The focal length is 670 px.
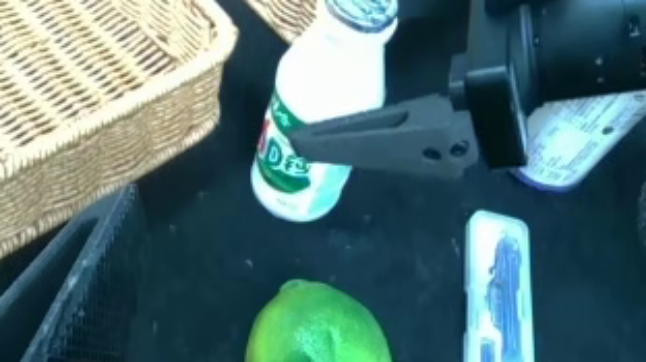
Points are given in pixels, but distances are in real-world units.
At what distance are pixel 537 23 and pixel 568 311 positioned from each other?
200mm

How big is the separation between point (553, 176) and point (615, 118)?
0.195ft

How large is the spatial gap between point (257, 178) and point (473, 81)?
0.525 ft

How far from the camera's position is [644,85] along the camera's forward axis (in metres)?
0.26

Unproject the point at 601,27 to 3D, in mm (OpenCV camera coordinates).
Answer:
(103, -56, 246)

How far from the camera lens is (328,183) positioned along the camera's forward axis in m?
0.35

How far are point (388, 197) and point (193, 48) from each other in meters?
0.14

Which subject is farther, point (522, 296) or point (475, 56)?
point (522, 296)

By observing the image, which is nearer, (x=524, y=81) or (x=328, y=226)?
(x=524, y=81)

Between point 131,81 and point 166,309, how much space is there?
14.5 centimetres

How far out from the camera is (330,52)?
0.28 metres

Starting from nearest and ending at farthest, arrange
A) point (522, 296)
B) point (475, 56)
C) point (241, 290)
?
point (475, 56)
point (241, 290)
point (522, 296)

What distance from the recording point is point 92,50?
0.40m

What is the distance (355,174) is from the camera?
0.41m

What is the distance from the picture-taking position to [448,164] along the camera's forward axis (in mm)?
258

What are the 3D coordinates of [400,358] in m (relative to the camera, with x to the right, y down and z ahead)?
(0.041, 0.094, 0.347)

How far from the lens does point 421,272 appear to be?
37.9cm

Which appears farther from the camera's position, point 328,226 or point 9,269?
point 328,226

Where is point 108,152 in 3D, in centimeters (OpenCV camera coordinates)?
(-10.5, -1.4, 33.2)

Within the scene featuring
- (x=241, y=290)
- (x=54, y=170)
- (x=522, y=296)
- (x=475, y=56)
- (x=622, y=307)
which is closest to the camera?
(x=475, y=56)

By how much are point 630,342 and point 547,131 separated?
134 millimetres

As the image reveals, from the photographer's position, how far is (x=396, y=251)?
383 millimetres

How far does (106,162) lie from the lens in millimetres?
337
